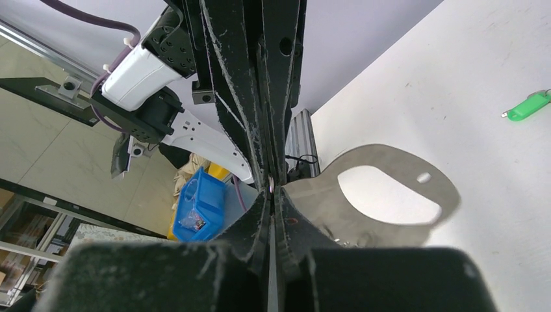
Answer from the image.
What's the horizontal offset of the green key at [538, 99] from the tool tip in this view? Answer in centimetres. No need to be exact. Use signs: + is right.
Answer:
35
